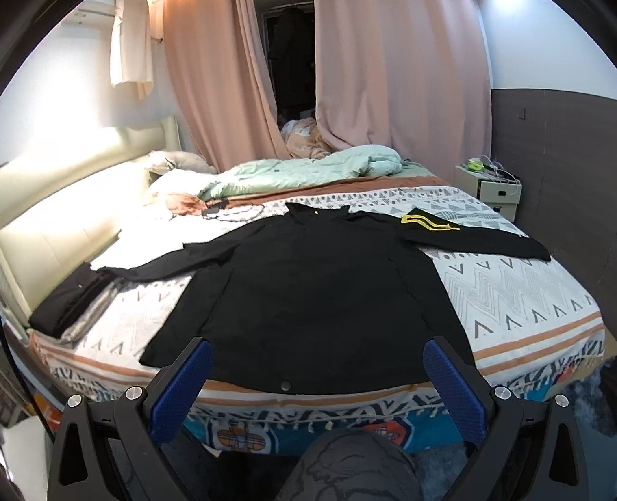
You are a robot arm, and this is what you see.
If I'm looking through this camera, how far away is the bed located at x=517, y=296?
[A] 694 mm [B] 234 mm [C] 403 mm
C
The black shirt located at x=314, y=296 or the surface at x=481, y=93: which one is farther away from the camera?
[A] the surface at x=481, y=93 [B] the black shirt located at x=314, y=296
A
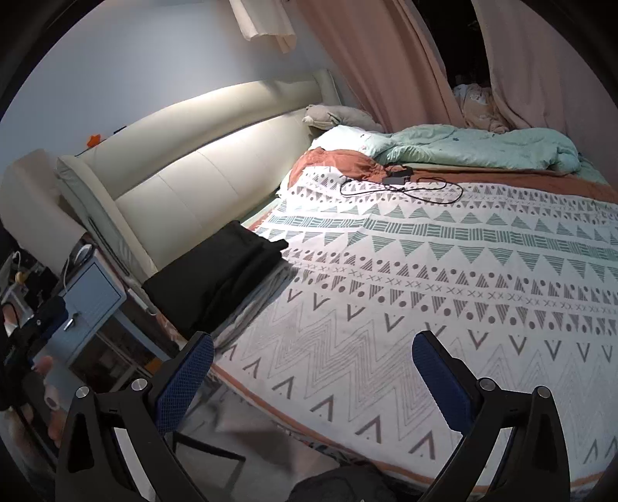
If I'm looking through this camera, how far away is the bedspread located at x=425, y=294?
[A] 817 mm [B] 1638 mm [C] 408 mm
C
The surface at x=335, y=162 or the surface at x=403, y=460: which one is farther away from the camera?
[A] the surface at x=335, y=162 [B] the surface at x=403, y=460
A
